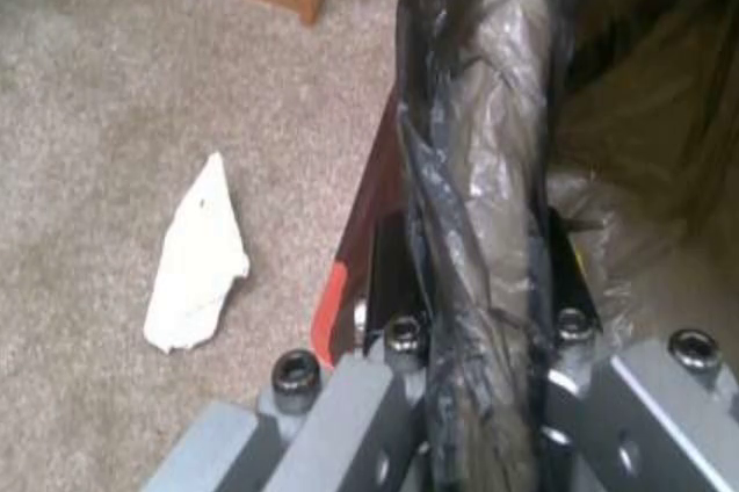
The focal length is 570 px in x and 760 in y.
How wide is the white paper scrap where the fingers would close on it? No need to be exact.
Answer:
around 68 mm
